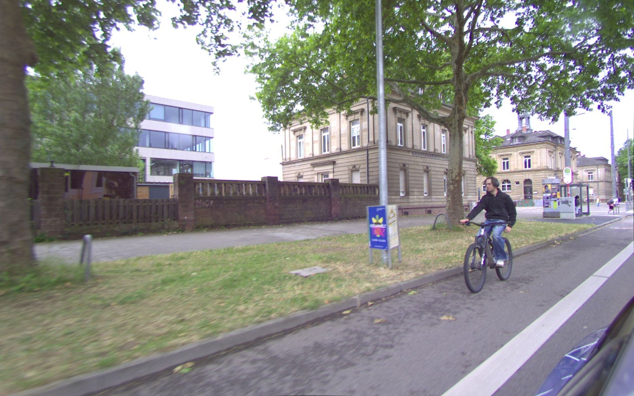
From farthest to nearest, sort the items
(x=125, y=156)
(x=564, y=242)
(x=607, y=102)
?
1. (x=125, y=156)
2. (x=607, y=102)
3. (x=564, y=242)

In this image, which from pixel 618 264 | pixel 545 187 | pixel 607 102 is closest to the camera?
pixel 618 264

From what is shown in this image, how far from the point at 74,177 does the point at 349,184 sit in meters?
15.0

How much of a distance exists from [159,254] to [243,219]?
788 cm

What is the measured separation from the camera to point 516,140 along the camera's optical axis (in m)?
56.5

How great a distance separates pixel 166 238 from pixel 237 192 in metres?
5.02

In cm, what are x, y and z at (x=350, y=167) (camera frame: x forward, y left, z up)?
(2672, -305, 209)

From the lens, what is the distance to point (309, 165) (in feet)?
101

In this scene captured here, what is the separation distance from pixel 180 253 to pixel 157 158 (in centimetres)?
4226

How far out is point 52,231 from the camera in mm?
11714

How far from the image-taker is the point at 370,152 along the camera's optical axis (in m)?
25.0

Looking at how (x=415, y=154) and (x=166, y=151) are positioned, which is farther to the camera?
(x=166, y=151)

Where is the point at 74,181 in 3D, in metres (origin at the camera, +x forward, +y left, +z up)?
(13.21, 9.60, 0.50)

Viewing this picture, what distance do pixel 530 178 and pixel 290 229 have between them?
53860mm

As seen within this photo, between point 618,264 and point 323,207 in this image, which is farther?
point 323,207

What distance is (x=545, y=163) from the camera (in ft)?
173

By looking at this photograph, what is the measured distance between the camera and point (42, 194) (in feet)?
37.9

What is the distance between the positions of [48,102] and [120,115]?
13.1 feet

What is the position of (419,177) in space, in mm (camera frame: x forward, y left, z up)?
(27220, -8835, 1370)

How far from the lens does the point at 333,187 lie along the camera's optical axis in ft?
68.0

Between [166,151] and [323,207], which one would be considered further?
[166,151]

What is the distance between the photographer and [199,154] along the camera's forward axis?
1970 inches

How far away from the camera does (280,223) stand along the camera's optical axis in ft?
59.1
